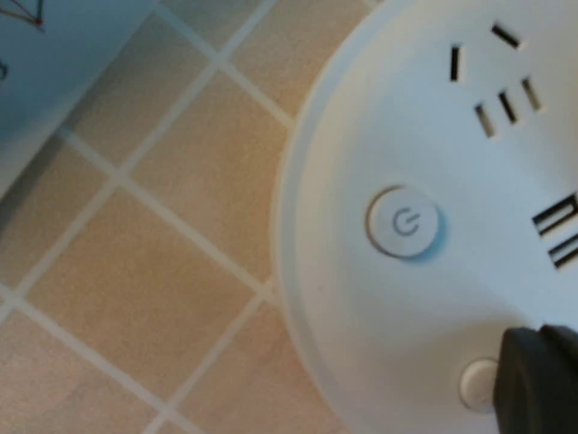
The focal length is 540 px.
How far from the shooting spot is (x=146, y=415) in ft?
0.467

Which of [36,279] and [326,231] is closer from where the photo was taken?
[326,231]

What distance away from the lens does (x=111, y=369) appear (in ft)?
0.464

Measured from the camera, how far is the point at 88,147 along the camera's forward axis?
5.55 inches

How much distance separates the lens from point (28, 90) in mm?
138

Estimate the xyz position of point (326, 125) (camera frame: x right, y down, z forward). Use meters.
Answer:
(0.008, -0.020, 0.117)

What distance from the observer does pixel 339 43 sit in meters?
0.146

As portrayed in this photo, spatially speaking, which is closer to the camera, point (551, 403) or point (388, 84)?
point (551, 403)

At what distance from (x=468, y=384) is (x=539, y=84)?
0.068m

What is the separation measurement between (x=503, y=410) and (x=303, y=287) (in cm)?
4.6

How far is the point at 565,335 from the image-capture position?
98mm

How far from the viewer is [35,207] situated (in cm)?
14.0

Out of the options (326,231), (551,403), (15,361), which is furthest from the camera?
(15,361)

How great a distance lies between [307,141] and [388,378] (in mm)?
54

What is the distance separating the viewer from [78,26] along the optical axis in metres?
0.139

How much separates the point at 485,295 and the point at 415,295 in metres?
0.016

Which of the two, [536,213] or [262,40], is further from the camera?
[262,40]

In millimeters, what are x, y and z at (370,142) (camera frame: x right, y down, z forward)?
(17, -16, 116)

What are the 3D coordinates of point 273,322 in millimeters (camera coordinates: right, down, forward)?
(-4, 28, 145)

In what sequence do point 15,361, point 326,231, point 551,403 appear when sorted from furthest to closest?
1. point 15,361
2. point 326,231
3. point 551,403

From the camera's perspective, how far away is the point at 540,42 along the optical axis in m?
0.119

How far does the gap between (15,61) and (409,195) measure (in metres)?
0.099
